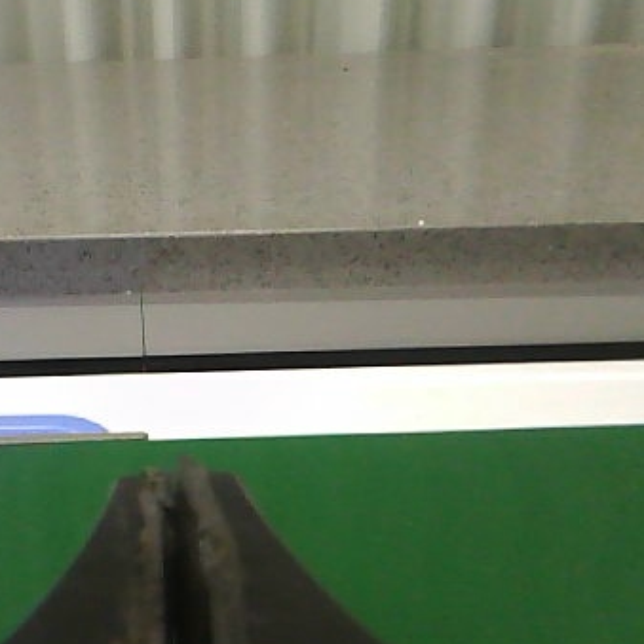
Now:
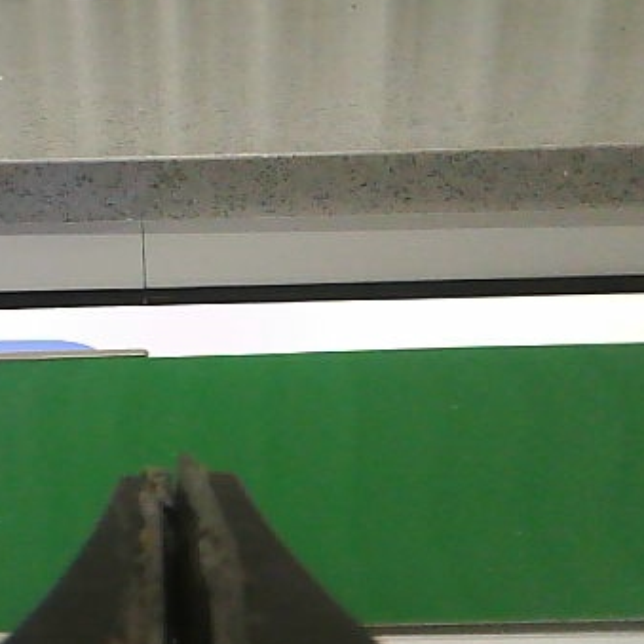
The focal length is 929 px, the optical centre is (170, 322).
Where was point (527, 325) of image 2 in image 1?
[517, 395]
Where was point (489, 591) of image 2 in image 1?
out of view
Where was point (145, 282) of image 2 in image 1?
[144, 349]
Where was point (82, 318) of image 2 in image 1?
[84, 386]
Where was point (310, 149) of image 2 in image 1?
[304, 223]
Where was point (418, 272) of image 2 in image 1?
[411, 340]
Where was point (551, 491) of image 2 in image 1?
[537, 580]
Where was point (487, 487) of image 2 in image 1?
[476, 576]
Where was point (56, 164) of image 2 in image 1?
[58, 239]
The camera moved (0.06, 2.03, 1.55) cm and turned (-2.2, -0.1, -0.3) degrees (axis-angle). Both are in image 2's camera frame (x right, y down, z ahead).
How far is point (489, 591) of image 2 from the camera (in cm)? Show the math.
Same point in image 1: out of view, so can't triangulate
Depth by eye ≈ 26.0 cm
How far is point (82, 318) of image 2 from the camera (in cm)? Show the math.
Same point in image 1: (84, 386)
Lens distortion: small
Corrected for the turn = (84, 386) rotated by (2.2, 0.1, 0.3) degrees = (86, 350)
Shift in y = 350 − 318 = 32 px
Pixels from centre = 350 − 322 = 28 px
Depth = (focal length × move down − pixels from centre × move ahead) / shift = (929 × 2.03 − 28 × 1.55) / 32 = (1885.87 − 43.4) / 32 = 1842.47 / 32 = 57.6 cm
